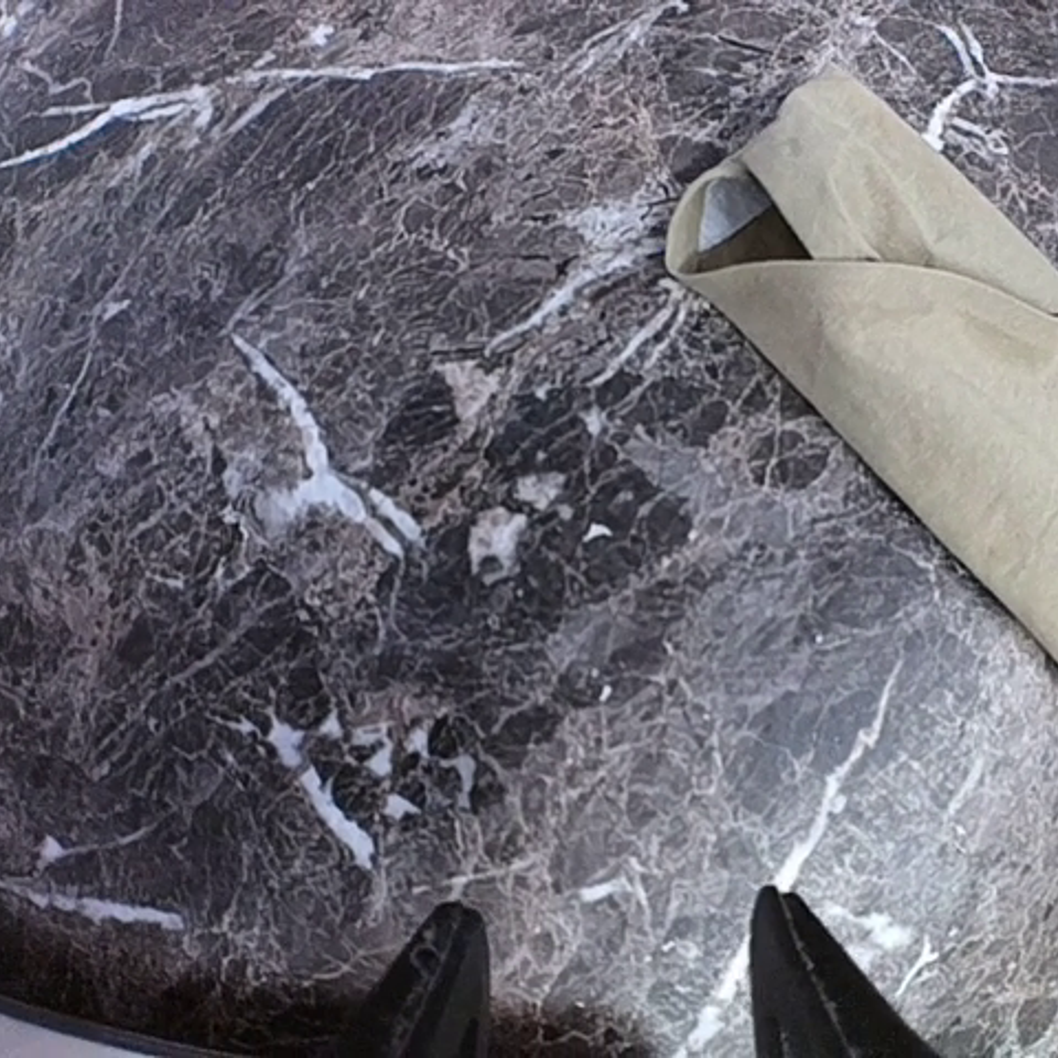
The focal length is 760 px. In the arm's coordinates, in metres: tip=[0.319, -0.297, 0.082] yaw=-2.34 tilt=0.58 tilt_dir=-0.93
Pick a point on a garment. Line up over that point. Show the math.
Garment: pixel (997, 397)
Where the gripper would land: (587, 822)
Gap right in the picture ≈ 0.101 m
Gap up in the picture ≈ 0.096 m
Picture right, in the arm's axes = (cos(yaw), sin(yaw)) = (cos(-2.34), sin(-2.34)) = (-0.696, -0.718)
Picture up, in the arm's axes = (-sin(yaw), cos(yaw)) = (0.718, -0.696)
Move = gap right · picture right + gap up · picture up = 0.101 · (-0.696, -0.718) + 0.096 · (0.718, -0.696) = (-0.001, -0.139) m
Goal = tip + move = (0.319, -0.297) + (-0.001, -0.139) = (0.318, -0.436) m
Distance to move = √((-0.001)² + (-0.139)²) = 0.139 m
Already lined up (within 0.02 m)? 0.139 ≥ 0.02, so no
